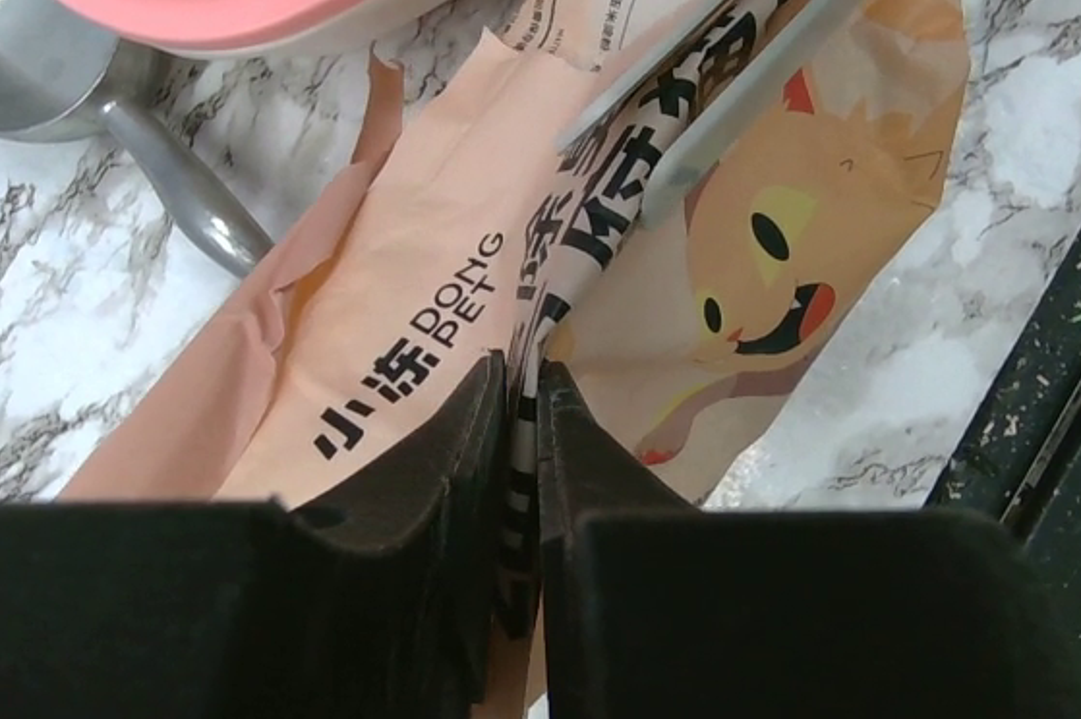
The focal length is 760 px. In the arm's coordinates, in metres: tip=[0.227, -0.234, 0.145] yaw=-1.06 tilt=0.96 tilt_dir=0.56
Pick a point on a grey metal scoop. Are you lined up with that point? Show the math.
Grey metal scoop: pixel (22, 70)
Spot straight below the gripper: (522, 379)
Gap right in the picture ≈ -0.212 m
Gap up in the picture ≈ 0.113 m
Picture right, in the arm's axes = (cos(yaw), sin(yaw)) = (cos(-1.06), sin(-1.06)) = (0.489, -0.872)
Picture up, in the arm's axes = (-sin(yaw), cos(yaw)) = (0.872, 0.489)
Move = gap right × picture right + gap up × picture up = -0.212 × (0.489, -0.872) + 0.113 × (0.872, 0.489) = (-0.005, 0.240) m
New position = tip + move = (0.227, -0.234) + (-0.005, 0.240) = (0.222, 0.006) m
Length of the move = √((-0.005)² + 0.240²) = 0.240 m
Lined up (within 0.02 m)? 0.240 ≥ 0.02, so no
